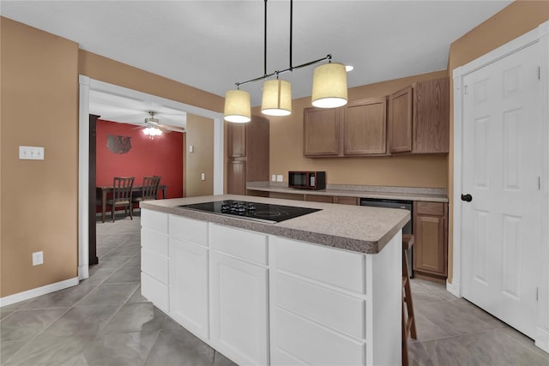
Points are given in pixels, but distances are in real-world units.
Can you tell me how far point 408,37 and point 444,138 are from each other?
1.08 metres

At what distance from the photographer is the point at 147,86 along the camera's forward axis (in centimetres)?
327

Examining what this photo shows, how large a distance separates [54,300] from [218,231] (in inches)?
78.4

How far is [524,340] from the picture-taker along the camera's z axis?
5.73 ft

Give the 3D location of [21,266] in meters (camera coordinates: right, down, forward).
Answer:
(-2.27, 0.75, 2.26)

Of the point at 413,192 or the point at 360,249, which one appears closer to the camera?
the point at 360,249

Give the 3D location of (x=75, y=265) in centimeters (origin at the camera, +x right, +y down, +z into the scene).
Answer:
(-206, 85, 260)

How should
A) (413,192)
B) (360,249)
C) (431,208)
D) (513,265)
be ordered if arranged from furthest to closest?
(413,192) → (431,208) → (513,265) → (360,249)

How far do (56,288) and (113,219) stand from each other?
3558mm

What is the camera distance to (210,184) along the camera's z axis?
4945mm

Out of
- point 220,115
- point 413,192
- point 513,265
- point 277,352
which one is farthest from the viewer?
point 220,115

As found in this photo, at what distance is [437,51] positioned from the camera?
2670 millimetres

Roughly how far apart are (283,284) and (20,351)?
182 cm

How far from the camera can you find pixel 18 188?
223 centimetres

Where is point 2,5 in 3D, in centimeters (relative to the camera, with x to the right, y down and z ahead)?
(-217, -142, 200)

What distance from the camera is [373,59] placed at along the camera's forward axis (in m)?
2.88

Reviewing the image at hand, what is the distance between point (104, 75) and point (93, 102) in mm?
2303

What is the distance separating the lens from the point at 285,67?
10.5 feet

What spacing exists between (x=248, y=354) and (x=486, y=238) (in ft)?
6.95

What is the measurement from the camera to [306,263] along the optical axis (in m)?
1.09

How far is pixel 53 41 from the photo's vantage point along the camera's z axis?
7.92 feet

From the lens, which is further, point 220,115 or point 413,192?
point 220,115

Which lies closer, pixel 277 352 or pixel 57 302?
pixel 277 352
